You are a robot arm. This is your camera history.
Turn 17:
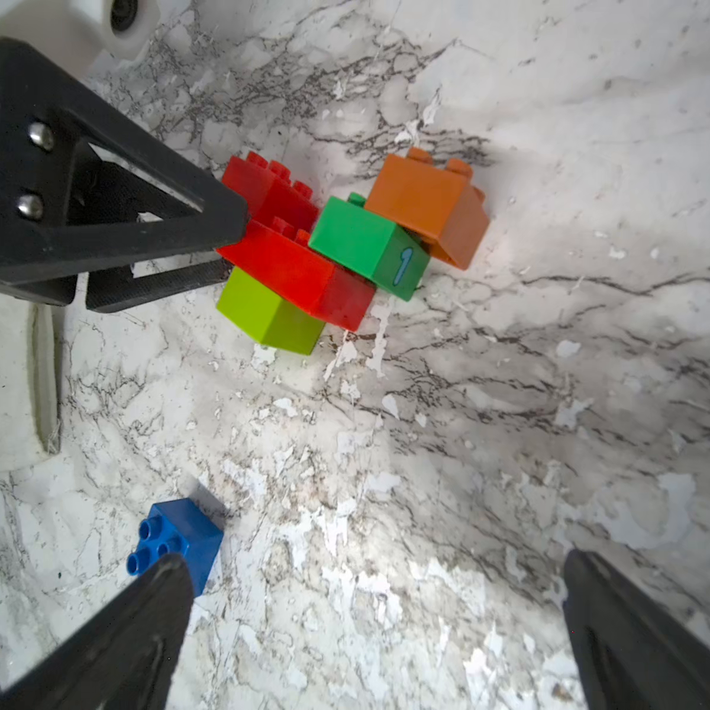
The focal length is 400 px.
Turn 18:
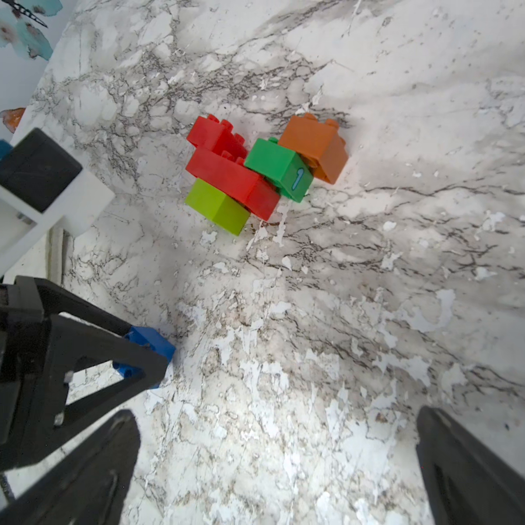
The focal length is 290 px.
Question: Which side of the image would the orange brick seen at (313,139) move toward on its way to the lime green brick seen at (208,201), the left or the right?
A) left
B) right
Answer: A) left

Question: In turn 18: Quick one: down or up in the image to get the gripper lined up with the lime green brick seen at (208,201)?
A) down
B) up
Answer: B) up

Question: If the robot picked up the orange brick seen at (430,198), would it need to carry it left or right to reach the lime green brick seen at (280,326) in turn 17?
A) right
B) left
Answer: B) left

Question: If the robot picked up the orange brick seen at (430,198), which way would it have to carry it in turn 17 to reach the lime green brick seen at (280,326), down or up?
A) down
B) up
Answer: A) down

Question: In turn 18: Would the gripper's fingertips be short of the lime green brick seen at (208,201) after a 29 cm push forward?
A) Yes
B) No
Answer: B) No

